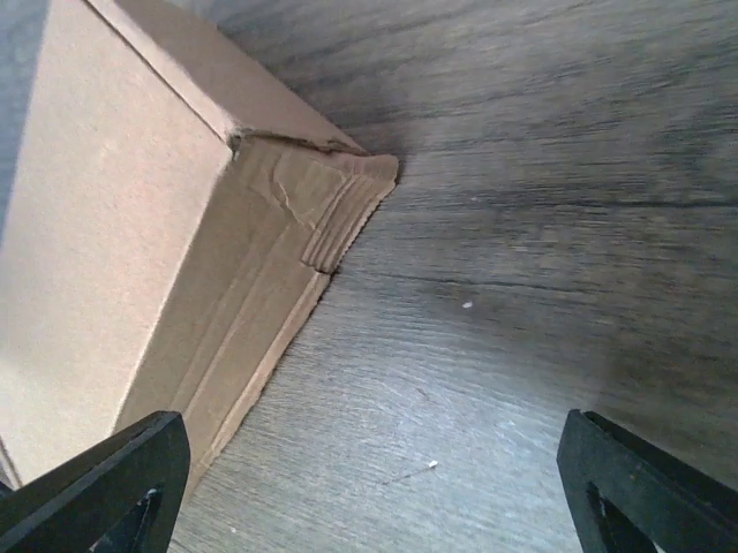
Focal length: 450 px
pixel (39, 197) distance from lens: 14.2 cm.
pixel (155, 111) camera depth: 10.4 cm.
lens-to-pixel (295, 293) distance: 14.0 cm.
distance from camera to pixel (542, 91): 10.6 cm.
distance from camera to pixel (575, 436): 9.6 cm.
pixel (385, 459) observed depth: 14.1 cm.
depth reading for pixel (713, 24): 8.8 cm.
